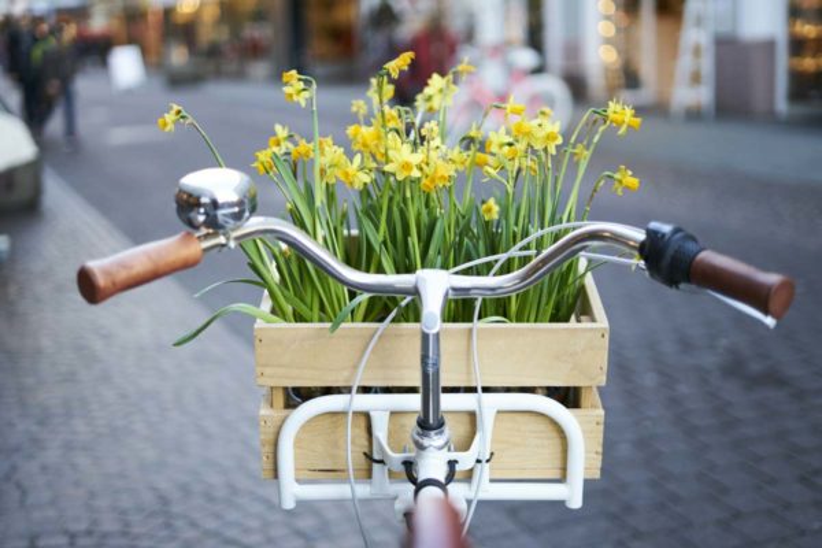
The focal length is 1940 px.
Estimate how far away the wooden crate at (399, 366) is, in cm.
211.9
